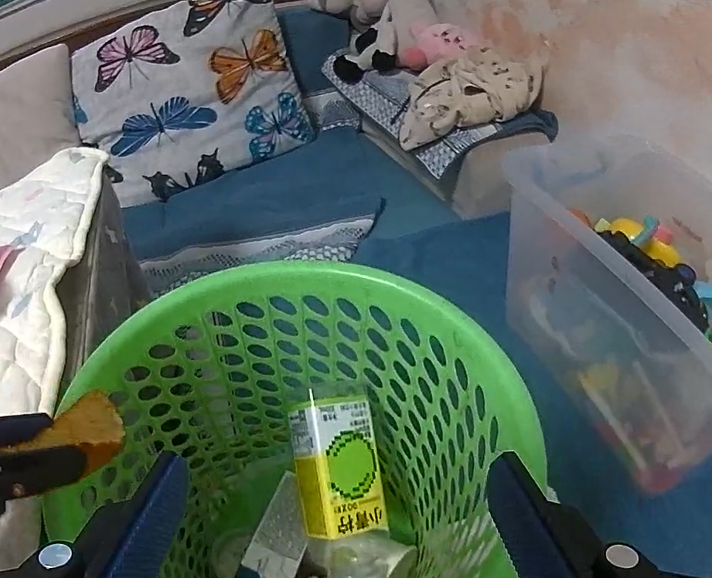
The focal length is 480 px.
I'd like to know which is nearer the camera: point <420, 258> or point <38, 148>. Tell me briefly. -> Point <420, 258> is closest.
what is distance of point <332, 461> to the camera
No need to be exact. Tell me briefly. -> The depth is 312 mm.
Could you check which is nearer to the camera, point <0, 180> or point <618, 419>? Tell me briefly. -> Point <618, 419> is in front.
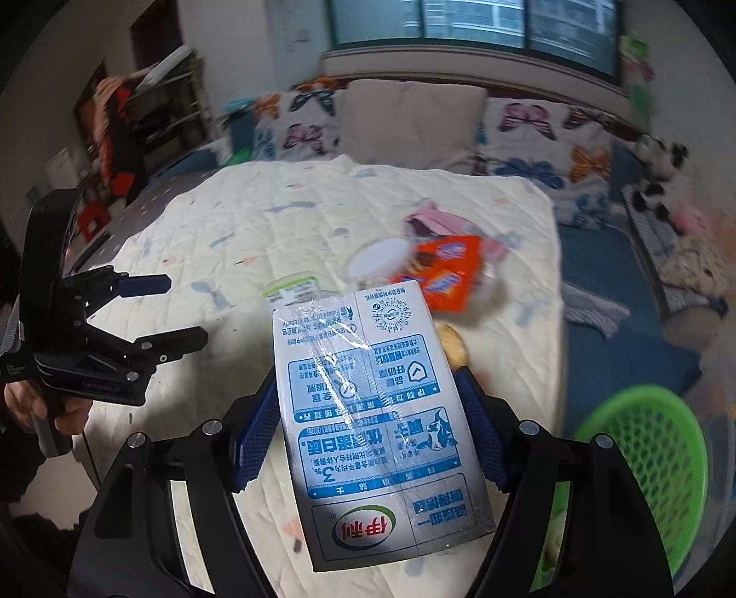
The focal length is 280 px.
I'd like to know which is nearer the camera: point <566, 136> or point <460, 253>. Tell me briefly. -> Point <460, 253> is closest.
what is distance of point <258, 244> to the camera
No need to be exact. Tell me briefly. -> The depth is 372 mm.
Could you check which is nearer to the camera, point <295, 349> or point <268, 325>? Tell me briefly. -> Point <295, 349> is in front.
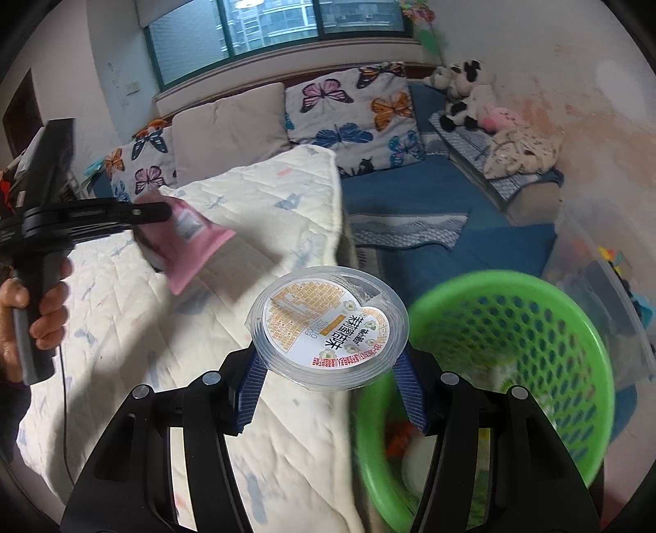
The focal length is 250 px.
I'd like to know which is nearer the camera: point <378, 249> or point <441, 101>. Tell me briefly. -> Point <378, 249> is closest.
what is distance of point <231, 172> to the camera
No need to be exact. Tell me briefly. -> The depth is 477 mm.
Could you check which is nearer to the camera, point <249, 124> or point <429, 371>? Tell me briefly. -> Point <429, 371> is in front.
